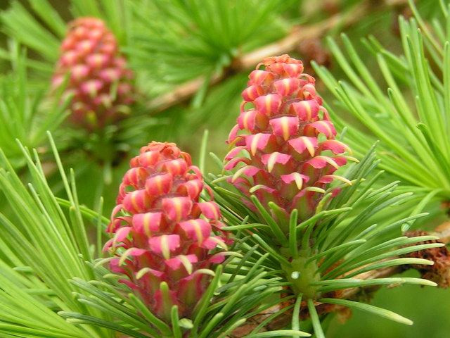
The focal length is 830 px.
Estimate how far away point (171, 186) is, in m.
0.089
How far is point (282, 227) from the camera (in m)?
0.095
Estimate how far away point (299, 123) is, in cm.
9.3
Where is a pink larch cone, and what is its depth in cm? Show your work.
Location: (165, 230)
Opposite edges: (158, 143), (169, 319)
Size in the image = √((169 − 158)² + (319 − 143)²) = 176 px
Actual size ≈ 1.9 cm
Depth = focal length × actual size / size in the image = 830 × 1.9 / 176 = 9.0 cm
